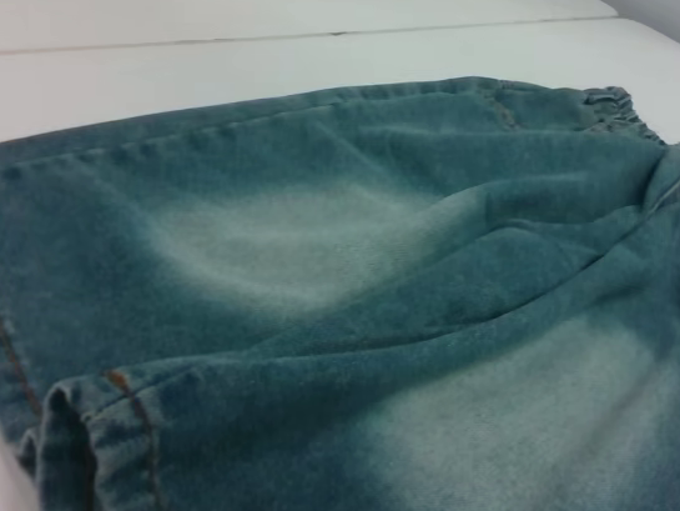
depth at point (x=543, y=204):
17 inches
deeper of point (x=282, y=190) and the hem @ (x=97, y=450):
Point (x=282, y=190)
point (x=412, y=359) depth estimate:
11 inches
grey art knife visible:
No
